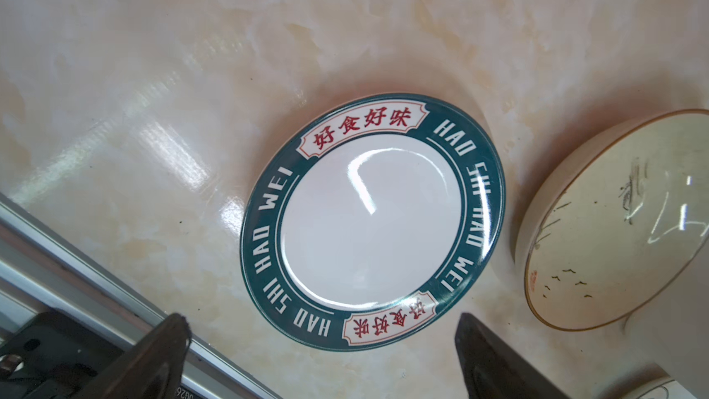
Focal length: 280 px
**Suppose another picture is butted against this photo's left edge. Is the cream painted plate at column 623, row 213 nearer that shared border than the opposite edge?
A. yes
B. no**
B. no

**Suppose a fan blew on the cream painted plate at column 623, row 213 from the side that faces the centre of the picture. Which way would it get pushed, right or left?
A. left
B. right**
B. right

